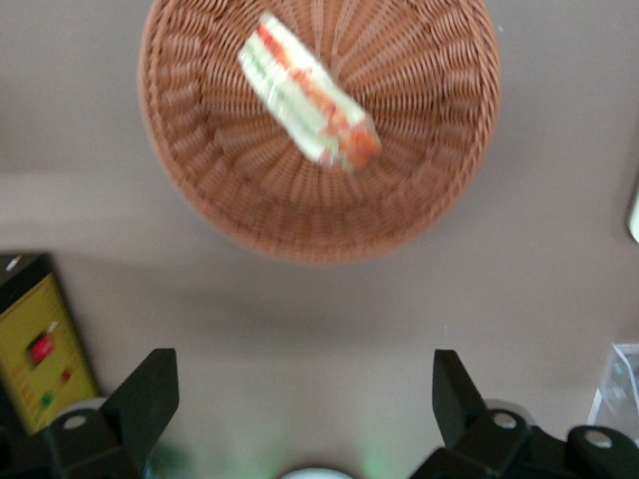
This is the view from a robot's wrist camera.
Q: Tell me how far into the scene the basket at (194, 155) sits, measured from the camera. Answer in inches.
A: The basket at (194, 155) sits about 15.5 in away.
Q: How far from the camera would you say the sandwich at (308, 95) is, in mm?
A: 304 mm or so.
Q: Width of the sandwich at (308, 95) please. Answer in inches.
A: Looks like 2.0 in.
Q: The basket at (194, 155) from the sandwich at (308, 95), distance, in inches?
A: Looks like 5.7 in.
